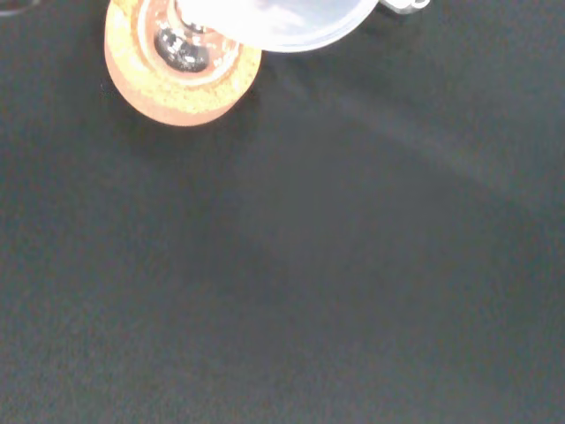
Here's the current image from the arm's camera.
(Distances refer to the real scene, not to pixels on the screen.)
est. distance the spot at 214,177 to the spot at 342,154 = 8.2 centimetres.
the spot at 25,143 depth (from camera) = 27.5 centimetres.
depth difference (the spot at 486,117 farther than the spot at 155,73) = 10.0 centimetres.
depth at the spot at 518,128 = 38.2 centimetres.
